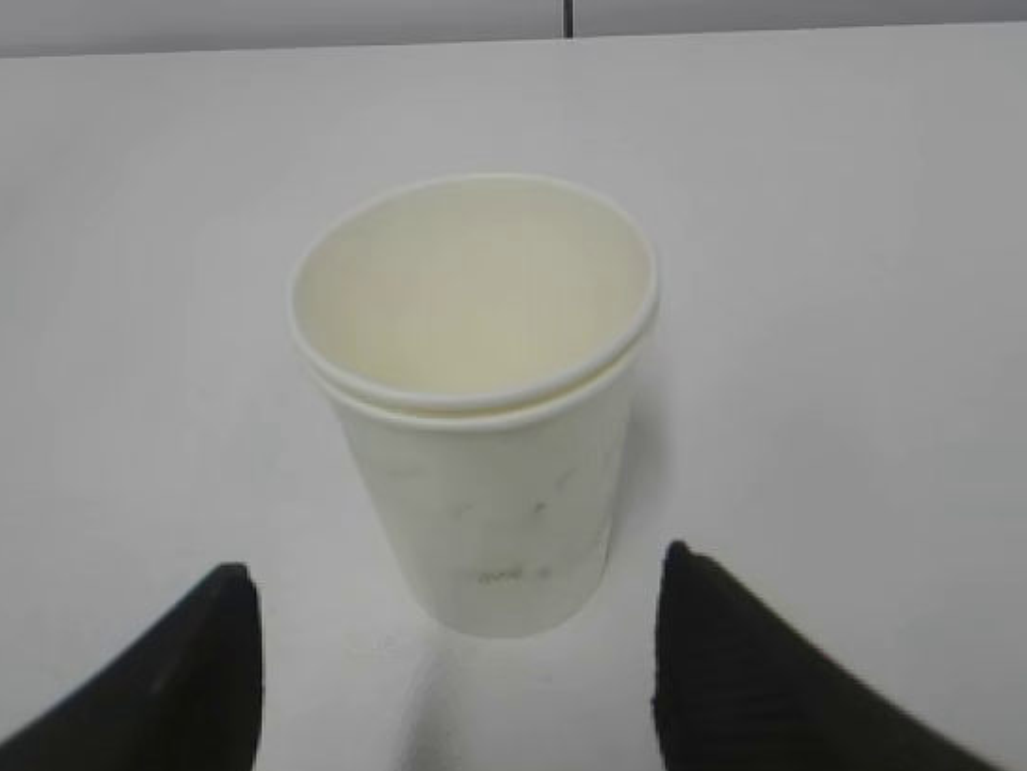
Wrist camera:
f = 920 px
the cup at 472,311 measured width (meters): 0.063
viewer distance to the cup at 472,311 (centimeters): 21.6
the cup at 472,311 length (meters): 0.098
